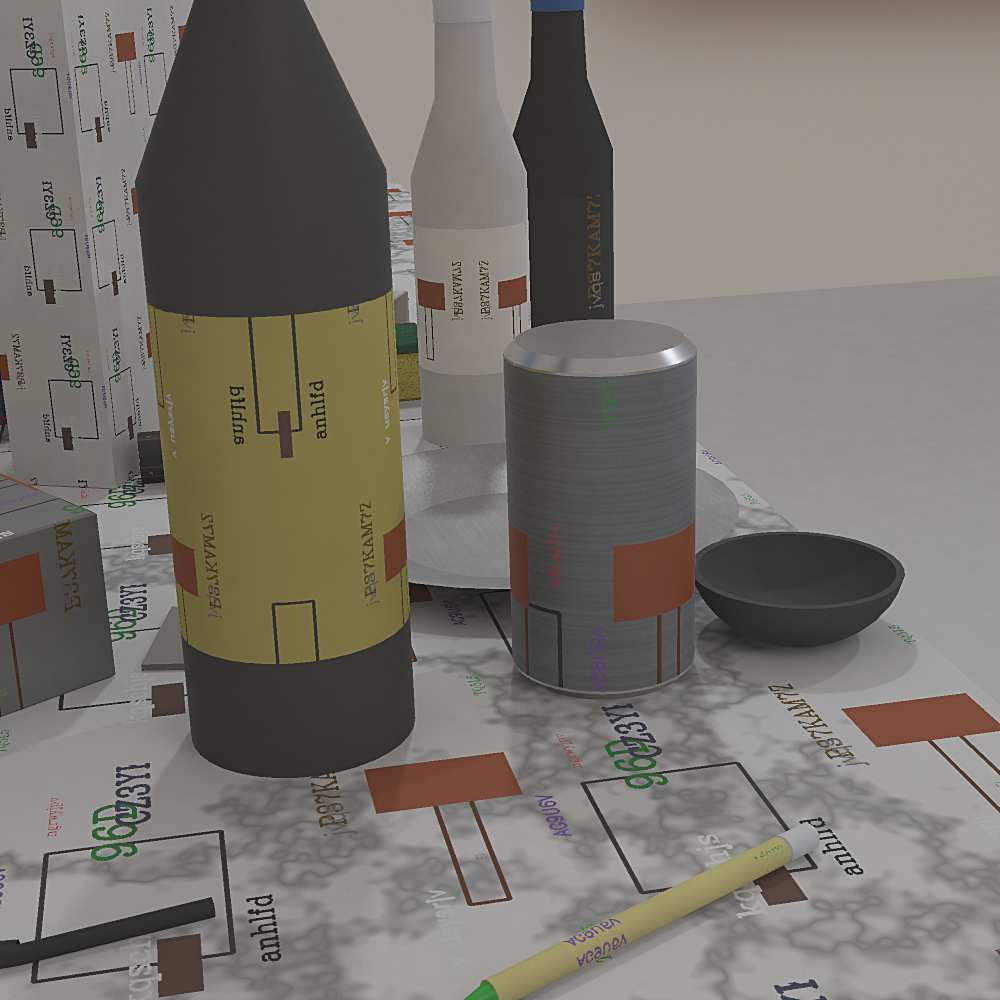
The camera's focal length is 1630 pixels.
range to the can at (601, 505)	54.0 cm
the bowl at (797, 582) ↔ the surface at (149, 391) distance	36.6 cm
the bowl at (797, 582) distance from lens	64.3 cm
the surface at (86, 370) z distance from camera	78.9 cm
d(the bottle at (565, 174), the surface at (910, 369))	381.3 cm
